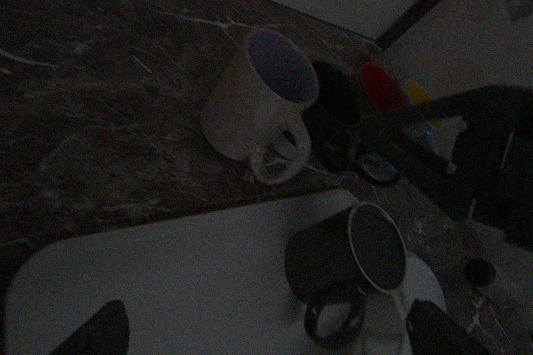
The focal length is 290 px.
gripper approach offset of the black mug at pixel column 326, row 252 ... 0.142m
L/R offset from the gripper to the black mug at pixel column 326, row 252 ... right: 0.055m
